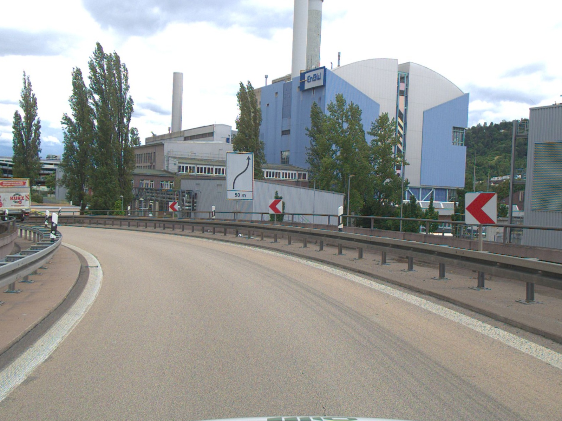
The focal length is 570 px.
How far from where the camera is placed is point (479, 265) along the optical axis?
909cm

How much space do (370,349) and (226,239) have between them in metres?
17.6

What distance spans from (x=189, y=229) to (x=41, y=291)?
22004mm

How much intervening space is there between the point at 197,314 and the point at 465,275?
553 cm

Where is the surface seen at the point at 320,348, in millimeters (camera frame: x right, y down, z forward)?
(426, 1417, 6127)

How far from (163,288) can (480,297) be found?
582 centimetres

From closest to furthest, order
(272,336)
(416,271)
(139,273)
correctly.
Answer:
1. (272,336)
2. (416,271)
3. (139,273)

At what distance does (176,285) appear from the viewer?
11.5 metres

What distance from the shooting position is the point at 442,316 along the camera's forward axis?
7.70 m

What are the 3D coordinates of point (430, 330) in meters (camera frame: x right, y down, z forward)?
(1.80, 1.38, 6.85)

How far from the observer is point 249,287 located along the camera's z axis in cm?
1096

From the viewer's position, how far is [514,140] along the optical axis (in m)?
52.1

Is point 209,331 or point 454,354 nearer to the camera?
point 454,354

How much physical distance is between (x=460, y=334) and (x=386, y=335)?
861 mm

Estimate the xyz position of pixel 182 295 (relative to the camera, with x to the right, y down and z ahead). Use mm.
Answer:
(-1764, 1450, 10131)

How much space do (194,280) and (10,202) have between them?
115 feet

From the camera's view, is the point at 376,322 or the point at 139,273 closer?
the point at 376,322

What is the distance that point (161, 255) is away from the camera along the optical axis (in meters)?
18.3

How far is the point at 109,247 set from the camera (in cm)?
2225

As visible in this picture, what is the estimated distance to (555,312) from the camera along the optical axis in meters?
7.38

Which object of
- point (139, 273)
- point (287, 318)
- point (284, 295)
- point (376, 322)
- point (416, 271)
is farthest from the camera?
point (139, 273)

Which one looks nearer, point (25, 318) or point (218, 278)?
point (25, 318)

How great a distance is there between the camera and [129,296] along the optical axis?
1011 cm
